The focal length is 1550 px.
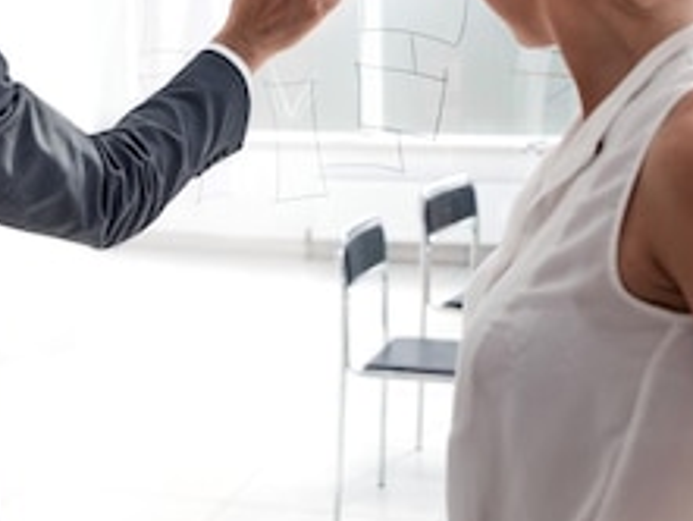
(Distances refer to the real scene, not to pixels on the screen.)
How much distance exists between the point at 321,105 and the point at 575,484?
3122 millimetres

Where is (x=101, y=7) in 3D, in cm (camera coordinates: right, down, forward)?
(-71, -73, 442)

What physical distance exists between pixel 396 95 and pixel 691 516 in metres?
2.99

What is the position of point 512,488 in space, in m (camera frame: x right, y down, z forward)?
(0.14, 0.19, 1.31)

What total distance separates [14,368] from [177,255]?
64 centimetres

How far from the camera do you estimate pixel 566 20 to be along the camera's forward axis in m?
1.39

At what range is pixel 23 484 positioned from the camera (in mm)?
4336

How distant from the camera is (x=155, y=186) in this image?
194 centimetres

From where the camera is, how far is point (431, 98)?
4144 millimetres

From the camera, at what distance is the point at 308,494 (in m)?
4.25

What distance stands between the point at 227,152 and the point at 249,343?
352 cm

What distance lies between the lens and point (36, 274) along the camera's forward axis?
15.8 feet

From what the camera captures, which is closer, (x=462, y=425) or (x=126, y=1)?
(x=462, y=425)

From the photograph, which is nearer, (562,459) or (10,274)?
(562,459)

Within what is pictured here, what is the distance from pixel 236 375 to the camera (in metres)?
5.26

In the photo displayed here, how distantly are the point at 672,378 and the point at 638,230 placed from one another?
118 mm

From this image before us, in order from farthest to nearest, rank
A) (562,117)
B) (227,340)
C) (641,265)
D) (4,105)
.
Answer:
(227,340)
(562,117)
(4,105)
(641,265)

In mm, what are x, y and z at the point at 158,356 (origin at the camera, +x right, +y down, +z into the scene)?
(-657, 331, 5421)

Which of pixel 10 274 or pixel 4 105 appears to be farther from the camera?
pixel 10 274

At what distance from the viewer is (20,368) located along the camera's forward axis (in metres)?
4.97

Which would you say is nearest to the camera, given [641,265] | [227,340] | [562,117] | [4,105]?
[641,265]

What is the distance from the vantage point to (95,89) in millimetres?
4492

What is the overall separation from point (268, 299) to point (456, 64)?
1746 mm
